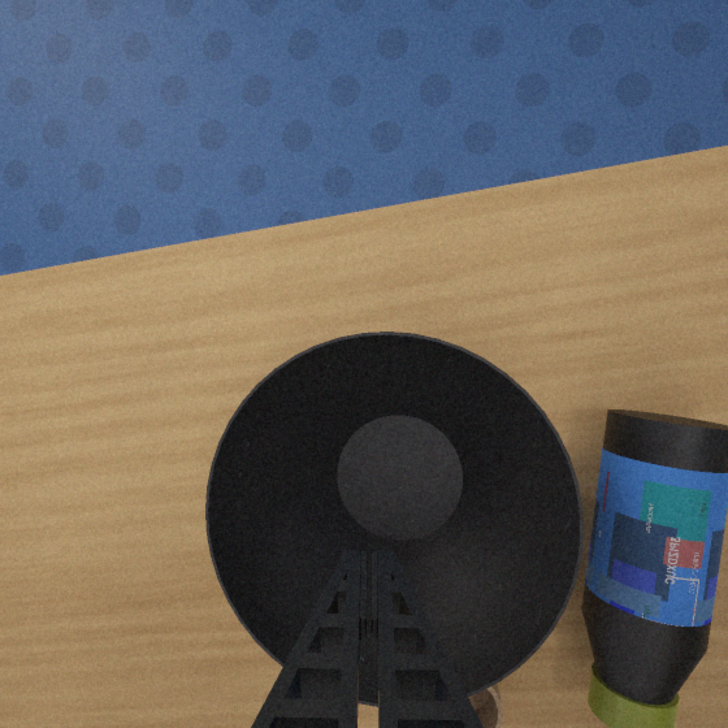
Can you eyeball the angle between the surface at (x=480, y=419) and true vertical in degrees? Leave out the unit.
34
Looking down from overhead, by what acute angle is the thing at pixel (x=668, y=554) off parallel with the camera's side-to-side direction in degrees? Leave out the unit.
84
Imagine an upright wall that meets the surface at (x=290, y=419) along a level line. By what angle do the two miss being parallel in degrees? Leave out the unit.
31
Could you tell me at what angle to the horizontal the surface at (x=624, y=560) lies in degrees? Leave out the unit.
44
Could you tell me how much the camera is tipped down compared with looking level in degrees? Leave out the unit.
82
